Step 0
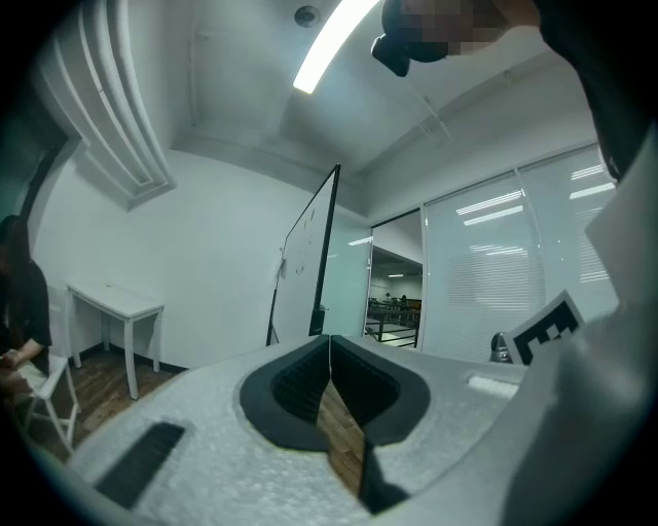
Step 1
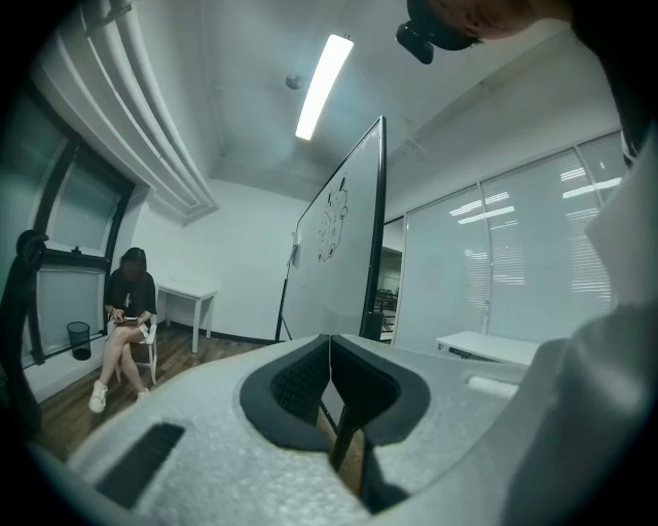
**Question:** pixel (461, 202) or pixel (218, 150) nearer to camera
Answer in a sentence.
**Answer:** The nearer one is pixel (461, 202).

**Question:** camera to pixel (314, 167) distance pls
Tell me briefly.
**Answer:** Maybe 2.88 m.

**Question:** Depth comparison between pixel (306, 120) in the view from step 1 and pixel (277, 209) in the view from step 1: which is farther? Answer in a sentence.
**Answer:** Pixel (277, 209) in the view from step 1, it's more distant.

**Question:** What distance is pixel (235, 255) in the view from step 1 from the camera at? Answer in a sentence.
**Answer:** The camera is 2.23 m from pixel (235, 255) in the view from step 1.

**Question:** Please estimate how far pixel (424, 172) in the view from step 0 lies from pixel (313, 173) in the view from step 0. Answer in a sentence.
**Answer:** I'd say 1.65 m.

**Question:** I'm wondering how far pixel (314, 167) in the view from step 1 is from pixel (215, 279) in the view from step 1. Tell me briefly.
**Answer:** roughly 2.75 m

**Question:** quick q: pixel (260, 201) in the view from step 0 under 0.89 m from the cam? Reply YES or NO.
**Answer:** NO

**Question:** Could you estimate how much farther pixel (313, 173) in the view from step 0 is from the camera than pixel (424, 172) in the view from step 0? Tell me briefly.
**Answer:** About 0.44 m.

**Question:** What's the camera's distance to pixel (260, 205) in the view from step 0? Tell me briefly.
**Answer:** Estimated at 1.74 m.

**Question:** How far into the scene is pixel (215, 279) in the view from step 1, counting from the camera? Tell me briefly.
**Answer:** Roughly 2.09 m from the viewpoint.

